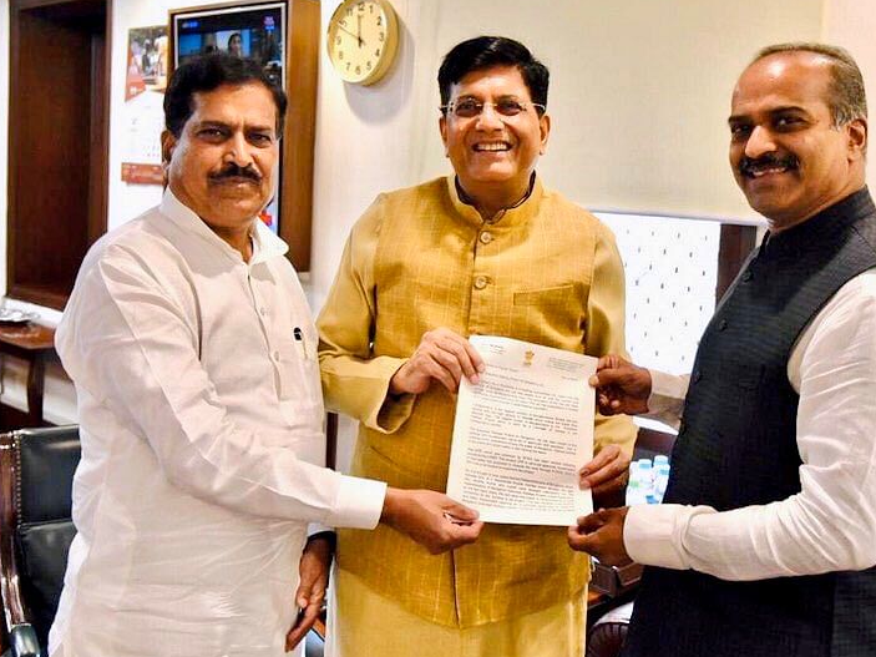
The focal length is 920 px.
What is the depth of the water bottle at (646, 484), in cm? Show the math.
Edge pixels: (645, 459), (646, 503)
Real size ≈ 13.4 cm
Apparent size = √((646 − 645)² + (503 − 459)²) = 44 px
Distance from the camera = focal length × real size / apparent size = 920 × 13.4 / 44 = 280.2 cm
